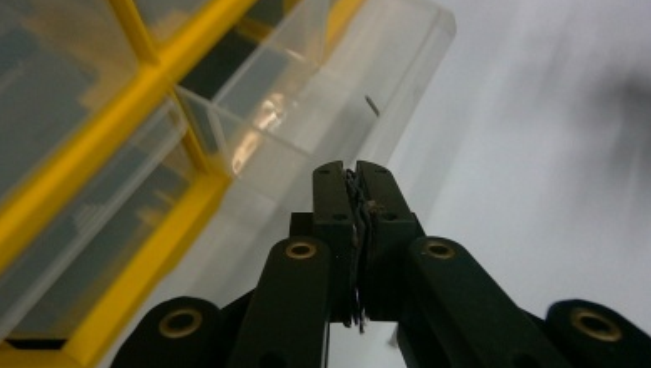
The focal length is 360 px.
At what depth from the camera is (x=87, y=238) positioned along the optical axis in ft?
0.46

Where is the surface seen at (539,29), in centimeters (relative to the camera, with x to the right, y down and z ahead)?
(20.2, -14.7, 34.6)

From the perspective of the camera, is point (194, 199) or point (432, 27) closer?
point (432, 27)

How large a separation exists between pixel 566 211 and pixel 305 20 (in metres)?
0.23

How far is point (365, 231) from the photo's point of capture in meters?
0.08

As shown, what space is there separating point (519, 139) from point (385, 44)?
138 millimetres

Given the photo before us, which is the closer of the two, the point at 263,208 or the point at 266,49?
the point at 266,49

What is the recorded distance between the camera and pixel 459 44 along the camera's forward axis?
1.084ft

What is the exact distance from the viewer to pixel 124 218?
0.587 ft

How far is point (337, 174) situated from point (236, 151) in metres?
0.09

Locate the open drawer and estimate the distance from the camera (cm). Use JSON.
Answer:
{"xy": [353, 97], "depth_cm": 29.5}

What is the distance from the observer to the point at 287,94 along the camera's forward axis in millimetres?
260

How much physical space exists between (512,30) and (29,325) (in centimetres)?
41.1

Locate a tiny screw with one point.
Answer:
(374, 106)

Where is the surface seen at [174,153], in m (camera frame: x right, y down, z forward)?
(-0.081, -0.017, 0.192)

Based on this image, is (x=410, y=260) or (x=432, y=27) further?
(x=432, y=27)

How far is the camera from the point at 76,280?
0.544ft

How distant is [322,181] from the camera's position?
0.10m

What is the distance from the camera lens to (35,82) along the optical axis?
107 mm
